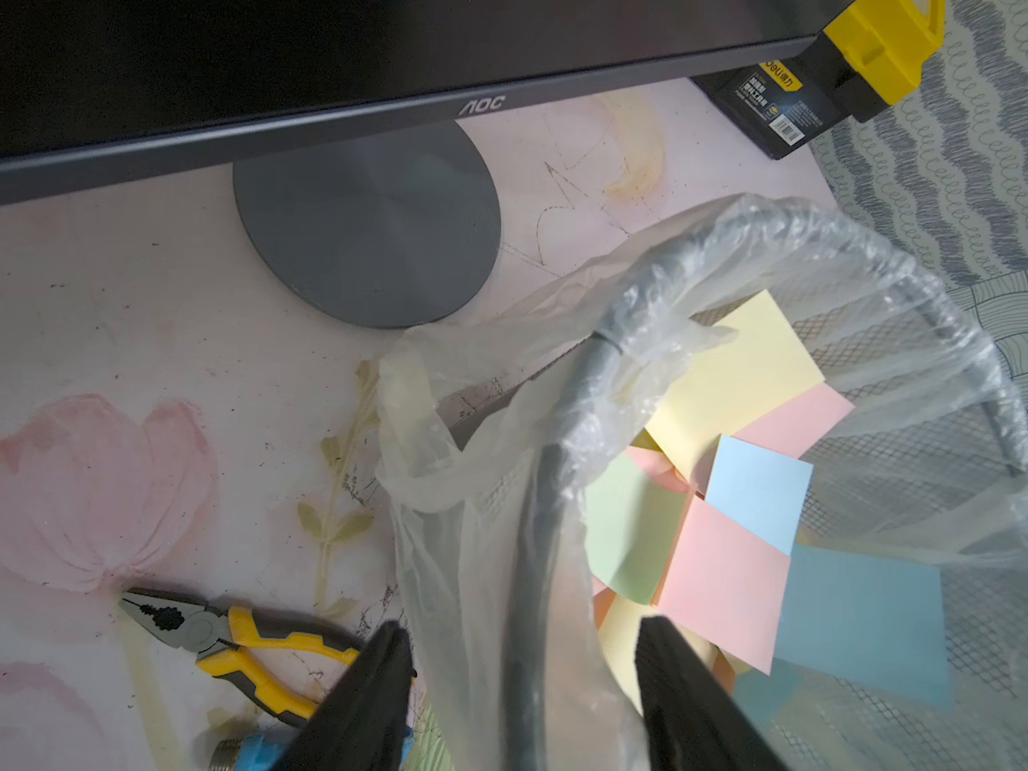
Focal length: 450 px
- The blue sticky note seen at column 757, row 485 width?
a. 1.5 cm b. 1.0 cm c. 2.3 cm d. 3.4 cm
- d
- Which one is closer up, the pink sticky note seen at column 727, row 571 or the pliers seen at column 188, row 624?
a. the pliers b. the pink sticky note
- b
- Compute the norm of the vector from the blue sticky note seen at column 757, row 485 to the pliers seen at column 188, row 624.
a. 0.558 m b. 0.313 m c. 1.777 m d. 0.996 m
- b
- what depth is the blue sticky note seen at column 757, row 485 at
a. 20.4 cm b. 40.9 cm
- a
